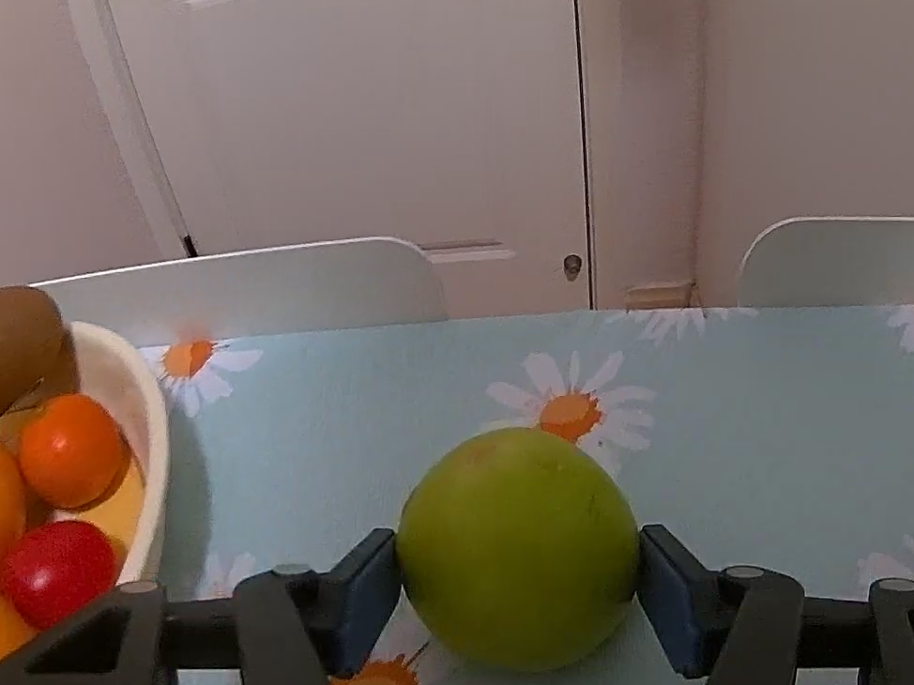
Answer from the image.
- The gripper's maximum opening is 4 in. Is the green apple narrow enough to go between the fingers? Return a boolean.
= true
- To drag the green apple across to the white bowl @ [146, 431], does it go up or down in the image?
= up
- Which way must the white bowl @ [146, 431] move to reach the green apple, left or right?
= right
